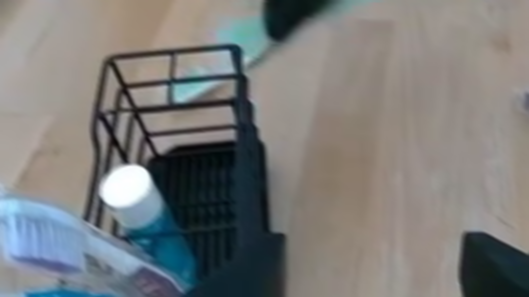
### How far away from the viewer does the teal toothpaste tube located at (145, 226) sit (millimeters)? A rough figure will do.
264

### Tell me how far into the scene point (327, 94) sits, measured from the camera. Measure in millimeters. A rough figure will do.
411

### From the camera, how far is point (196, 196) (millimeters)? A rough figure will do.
362

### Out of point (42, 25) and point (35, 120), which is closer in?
point (35, 120)

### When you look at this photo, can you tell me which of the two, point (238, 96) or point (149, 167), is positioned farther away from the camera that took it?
point (149, 167)

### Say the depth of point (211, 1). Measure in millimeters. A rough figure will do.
491

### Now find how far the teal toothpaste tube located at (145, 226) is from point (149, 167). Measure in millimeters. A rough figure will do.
118

